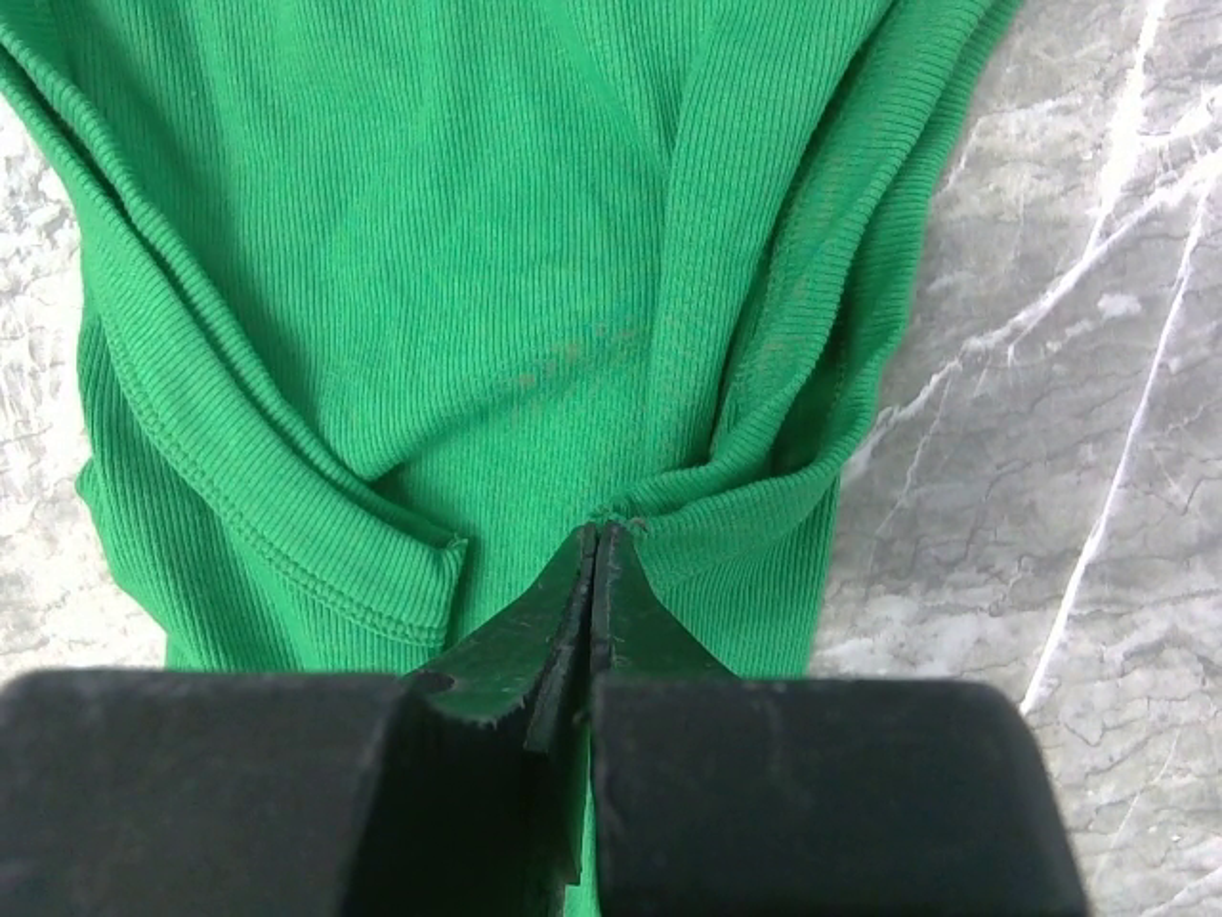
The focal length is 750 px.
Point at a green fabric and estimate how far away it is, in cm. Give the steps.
Location: (461, 281)
Edges: (81, 337), (898, 337)
Span in pixels = 898 − 81 = 817 px
True span ≈ 18.8 cm
Distance = focal length × true span ÷ span in pixels = 750 × 18.8 ÷ 817 = 17.3 cm
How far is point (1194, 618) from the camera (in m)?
0.18
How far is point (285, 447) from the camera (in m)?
0.17
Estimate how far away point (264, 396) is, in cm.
16.9
